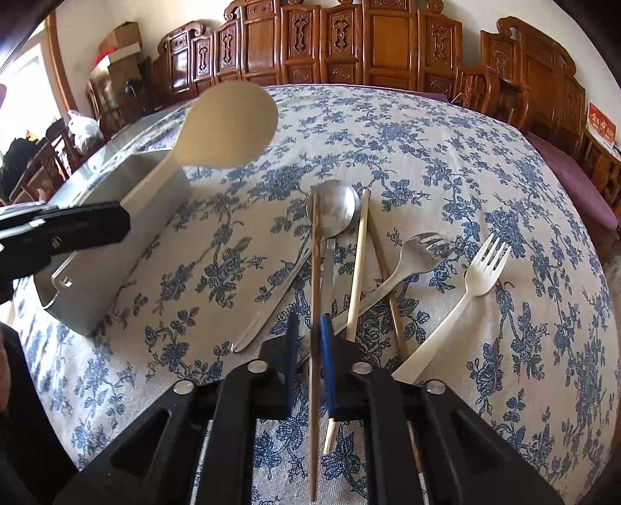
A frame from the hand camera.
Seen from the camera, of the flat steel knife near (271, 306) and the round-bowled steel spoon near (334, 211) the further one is the round-bowled steel spoon.
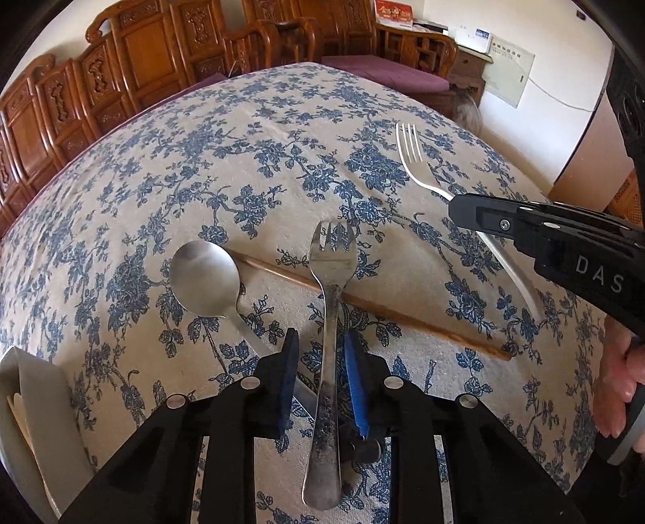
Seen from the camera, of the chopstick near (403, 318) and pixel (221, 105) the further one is pixel (221, 105).
